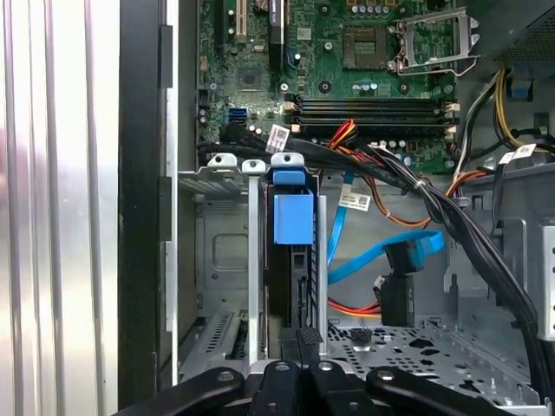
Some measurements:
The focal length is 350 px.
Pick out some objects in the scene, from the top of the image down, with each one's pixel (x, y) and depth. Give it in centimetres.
1. green motherboard: [336, 49], 32.7 cm
2. metal CPU socket bracket: [405, 63], 32.3 cm
3. black cable bundle: [485, 257], 21.6 cm

